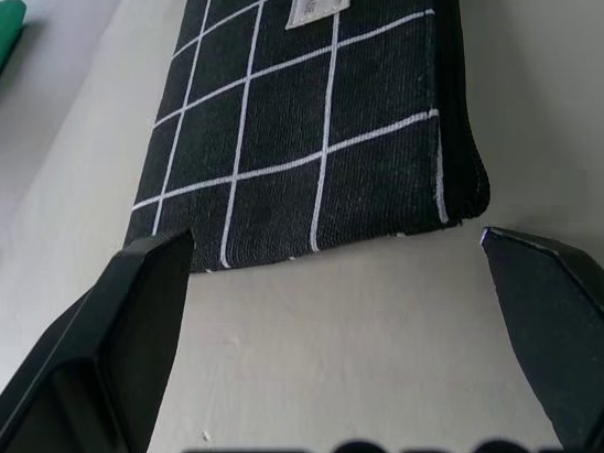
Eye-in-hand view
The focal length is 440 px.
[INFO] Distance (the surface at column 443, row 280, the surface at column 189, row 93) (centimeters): 12.7
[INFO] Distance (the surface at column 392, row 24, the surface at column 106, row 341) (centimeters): 11.6
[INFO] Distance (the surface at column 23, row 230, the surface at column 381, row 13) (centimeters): 23.0
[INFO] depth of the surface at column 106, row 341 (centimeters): 6.0
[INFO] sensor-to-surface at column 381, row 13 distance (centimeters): 13.4
